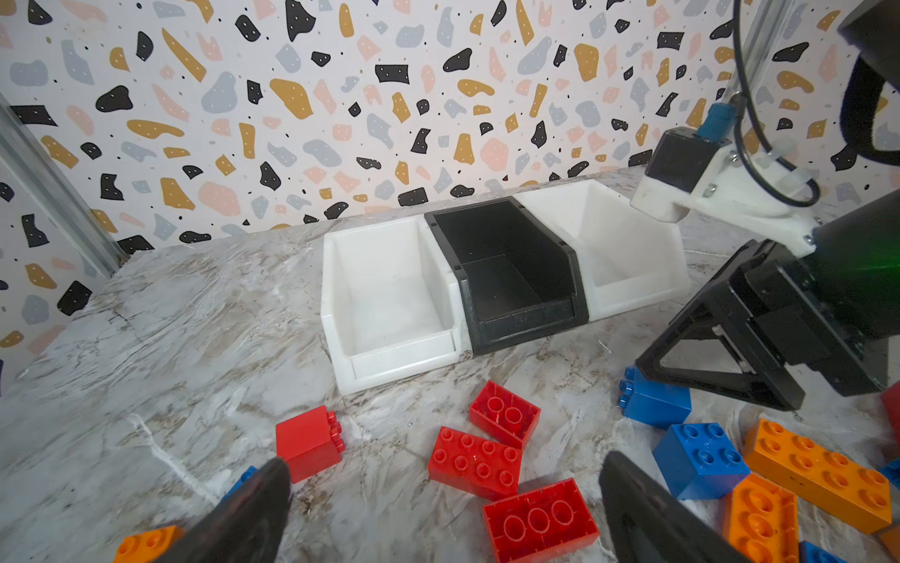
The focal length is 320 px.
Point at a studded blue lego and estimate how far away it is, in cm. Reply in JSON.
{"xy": [701, 464], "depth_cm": 19.7}
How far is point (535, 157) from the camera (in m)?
0.635
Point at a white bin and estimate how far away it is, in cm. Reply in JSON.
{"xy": [392, 303], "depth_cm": 39.0}
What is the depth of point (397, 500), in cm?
23.1
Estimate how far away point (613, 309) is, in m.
0.312
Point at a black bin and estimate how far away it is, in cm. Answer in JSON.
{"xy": [513, 264], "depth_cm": 42.7}
